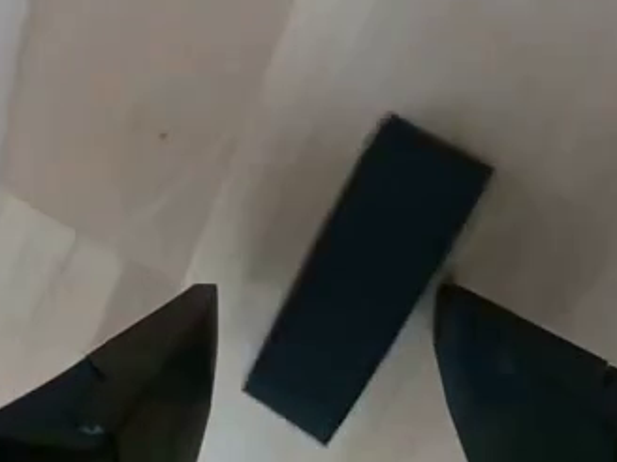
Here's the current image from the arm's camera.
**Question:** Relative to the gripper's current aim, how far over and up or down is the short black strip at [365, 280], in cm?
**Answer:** About 0.5cm right and 0.8cm up.

